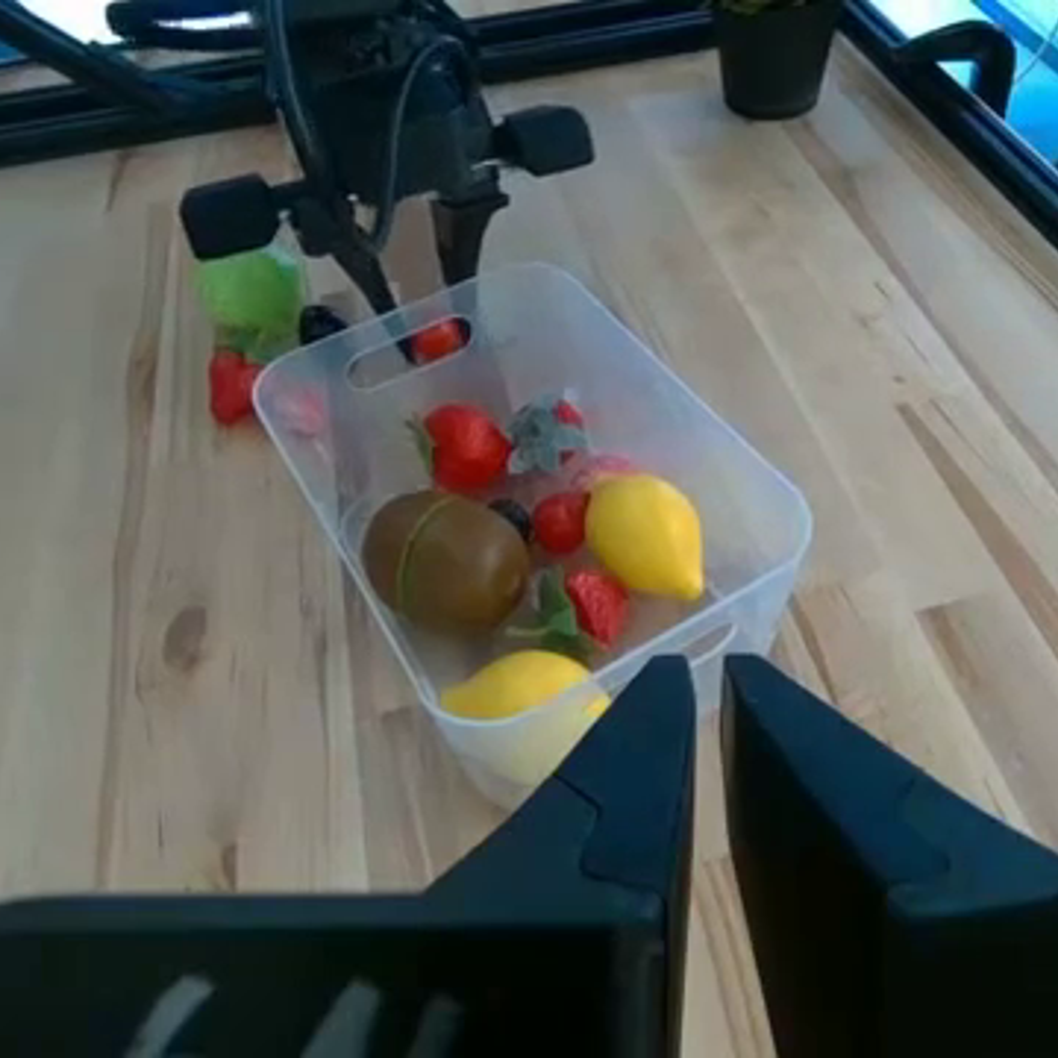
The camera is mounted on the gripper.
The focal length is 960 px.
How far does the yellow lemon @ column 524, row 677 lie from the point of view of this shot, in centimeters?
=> It's about 29.9 centimeters away.
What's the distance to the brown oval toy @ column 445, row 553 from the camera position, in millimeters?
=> Somewhere near 355 millimeters.
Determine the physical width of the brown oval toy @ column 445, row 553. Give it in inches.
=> Roughly 2.6 inches.
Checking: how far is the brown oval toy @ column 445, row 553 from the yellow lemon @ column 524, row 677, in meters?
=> 0.076 meters
